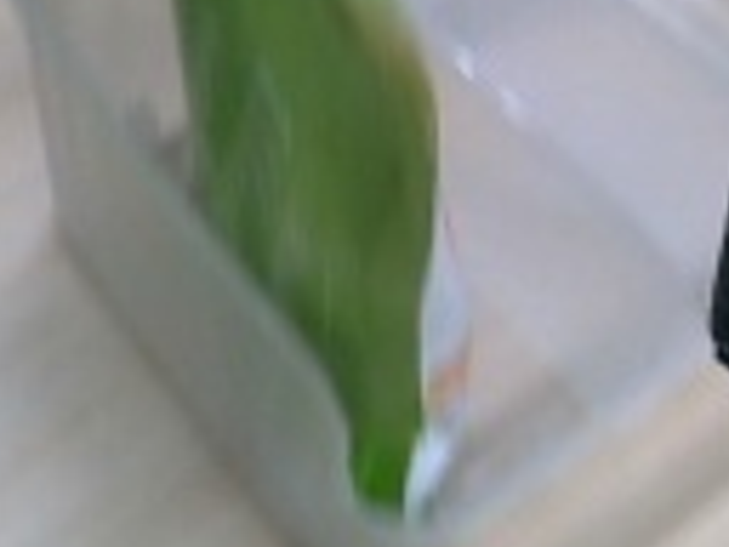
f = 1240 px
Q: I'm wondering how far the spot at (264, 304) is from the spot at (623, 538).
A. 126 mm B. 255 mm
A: A
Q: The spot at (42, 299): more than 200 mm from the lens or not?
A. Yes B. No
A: A
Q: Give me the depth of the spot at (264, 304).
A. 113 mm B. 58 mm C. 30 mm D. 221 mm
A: D
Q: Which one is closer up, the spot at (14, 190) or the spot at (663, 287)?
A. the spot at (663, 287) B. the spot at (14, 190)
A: A
